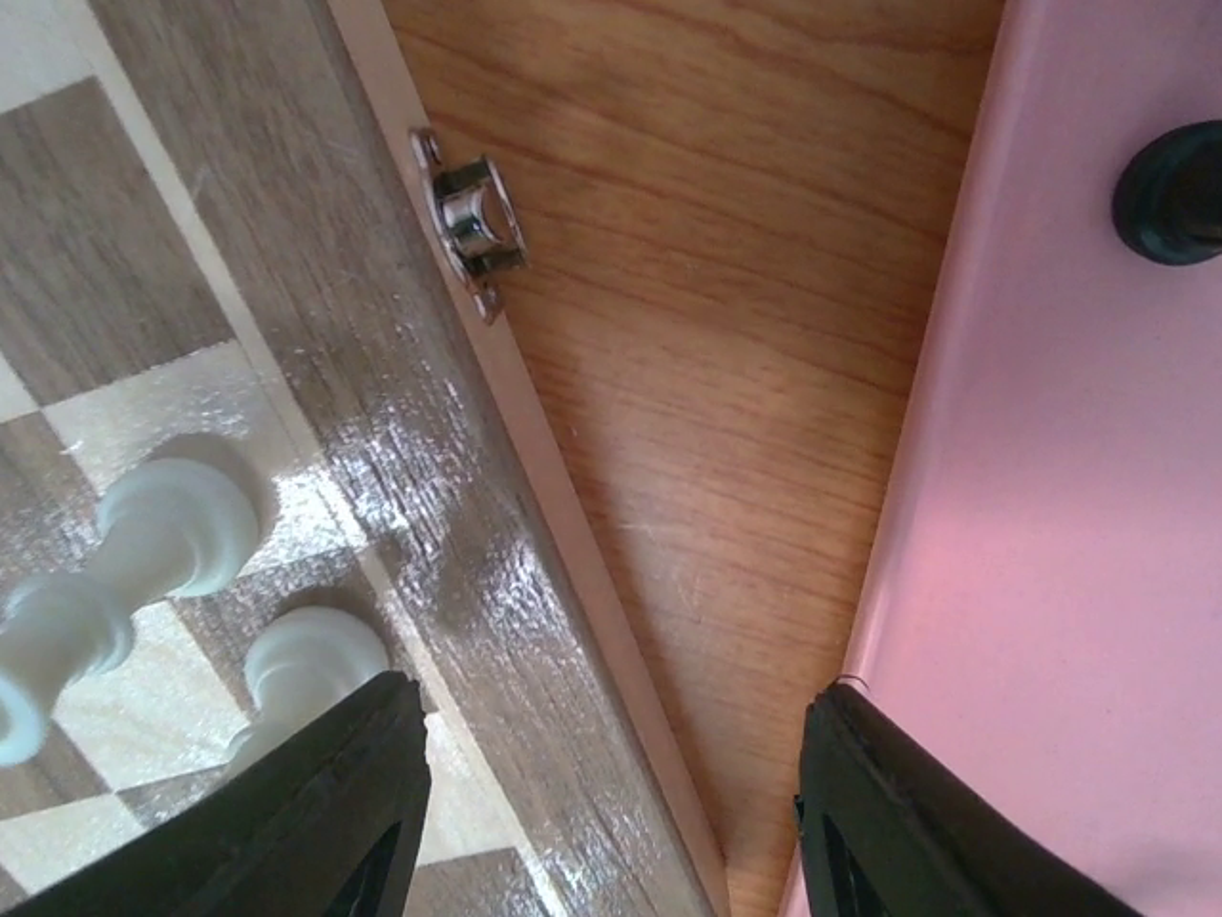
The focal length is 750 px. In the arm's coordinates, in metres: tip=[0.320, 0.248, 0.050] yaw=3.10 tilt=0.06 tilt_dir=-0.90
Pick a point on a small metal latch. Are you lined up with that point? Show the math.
Small metal latch: pixel (472, 214)
Going straight down, the gripper lands at: (627, 614)
Error right in the image ≈ -0.020 m
Error up in the image ≈ 0.060 m
Image right, in the arm's axes = (cos(yaw), sin(yaw)) = (cos(3.10), sin(3.10)) = (-0.999, 0.042)
Image up, in the arm's axes = (-sin(yaw), cos(yaw)) = (-0.042, -0.999)
Move = error right · image right + error up · image up = -0.020 · (-0.999, 0.042) + 0.060 · (-0.042, -0.999) = (0.017, -0.061) m
New position = tip + move = (0.320, 0.248) + (0.017, -0.061) = (0.337, 0.187) m
Length of the move = √(0.017² + (-0.061)²) = 0.063 m
Lined up (within 0.02 m)? 0.063 ≥ 0.02, so no
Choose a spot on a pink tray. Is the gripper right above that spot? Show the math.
Pink tray: pixel (1037, 635)
Going straight down, the gripper lands at: (627, 614)
Error right in the image ≈ 0.072 m
Error up in the image ≈ -0.011 m
Image right, in the arm's axes = (cos(yaw), sin(yaw)) = (cos(3.10), sin(3.10)) = (-0.999, 0.042)
Image up, in the arm's axes = (-sin(yaw), cos(yaw)) = (-0.042, -0.999)
Move = error right · image right + error up · image up = 0.072 · (-0.999, 0.042) + (-0.011) · (-0.042, -0.999) = (-0.071, 0.014) m
New position = tip + move = (0.320, 0.248) + (-0.071, 0.014) = (0.249, 0.262) m
Length of the move = √((-0.071)² + 0.014²) = 0.072 m
Lined up (within 0.02 m)? 0.072 ≥ 0.02, so no
